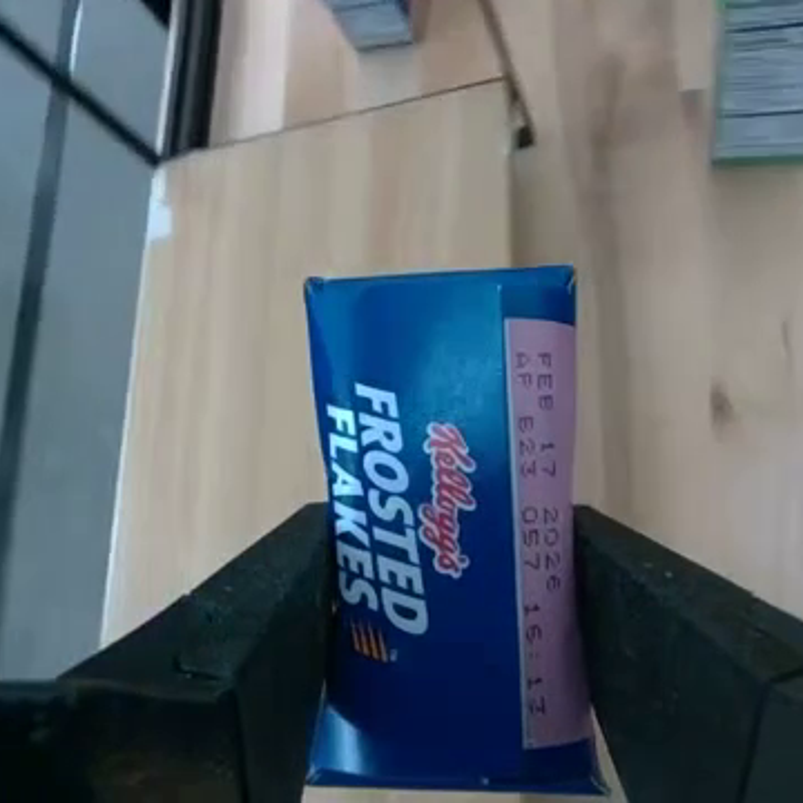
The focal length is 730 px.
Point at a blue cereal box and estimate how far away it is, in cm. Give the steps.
Location: (444, 346)
Opposite edges: (334, 531), (570, 530)
Span in pixels = sqrt((570 - 334)**2 + (531 - 530)**2) = 236 px
Actual span ~ 3.1 cm
Distance from the camera = focal length * actual span / span in pixels = 730 * 3.1 / 236 = 9.6 cm
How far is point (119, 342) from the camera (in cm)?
155.9
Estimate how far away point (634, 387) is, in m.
0.316
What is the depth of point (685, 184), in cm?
32.9
